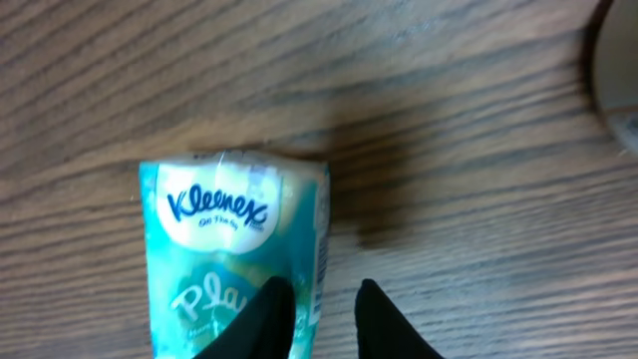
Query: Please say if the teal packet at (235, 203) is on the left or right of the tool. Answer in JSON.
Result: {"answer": "left"}
